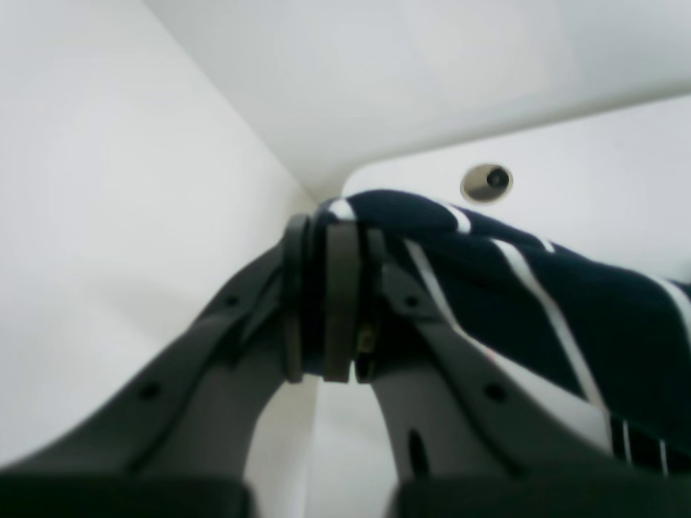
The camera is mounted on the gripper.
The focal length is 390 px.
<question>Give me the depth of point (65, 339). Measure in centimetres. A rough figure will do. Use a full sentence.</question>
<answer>The distance between the lens and point (65, 339) is 41 centimetres.</answer>
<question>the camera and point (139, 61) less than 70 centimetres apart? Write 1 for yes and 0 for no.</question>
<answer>1</answer>
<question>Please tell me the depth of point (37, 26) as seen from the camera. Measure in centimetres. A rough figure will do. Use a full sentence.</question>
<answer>The estimated depth of point (37, 26) from the camera is 39 centimetres.</answer>
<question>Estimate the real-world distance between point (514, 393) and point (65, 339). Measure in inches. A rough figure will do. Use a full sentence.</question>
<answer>Taking depth into account, point (514, 393) and point (65, 339) are 19 inches apart.</answer>
